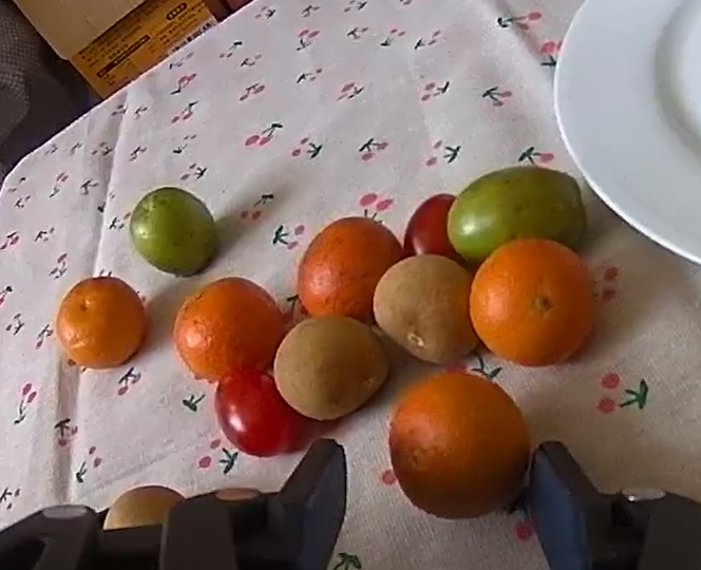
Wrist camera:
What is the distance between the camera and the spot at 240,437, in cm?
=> The camera is 20.3cm from the spot at 240,437.
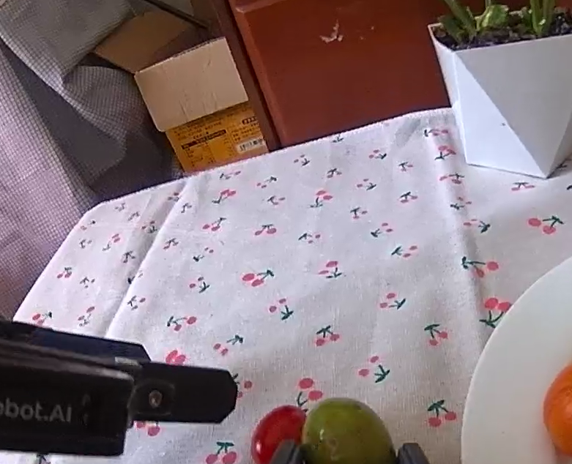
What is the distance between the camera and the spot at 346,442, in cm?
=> The camera is 12.7cm from the spot at 346,442.
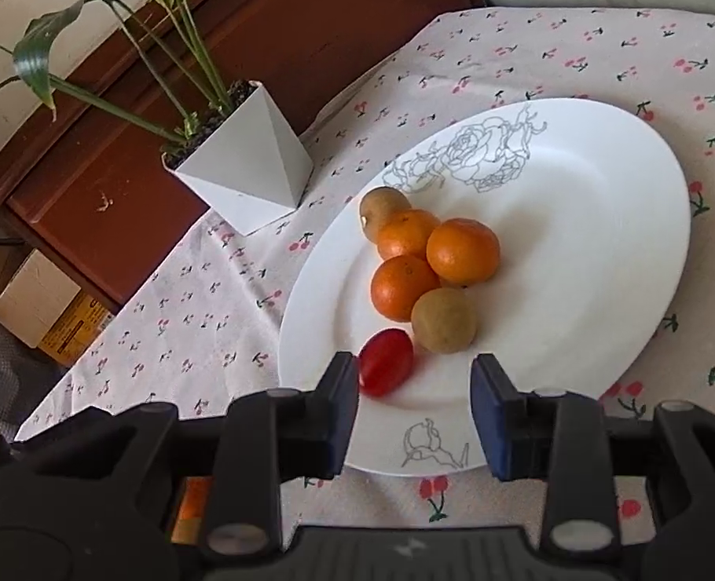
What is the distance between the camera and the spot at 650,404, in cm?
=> The camera is 17.5cm from the spot at 650,404.
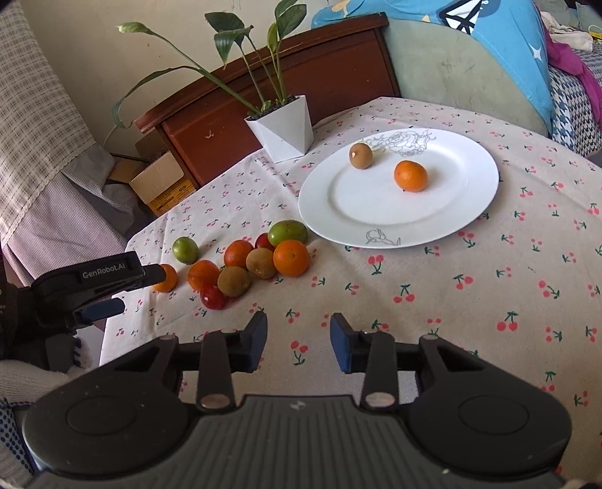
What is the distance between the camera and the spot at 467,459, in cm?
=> The camera is 3.4cm from the spot at 467,459.
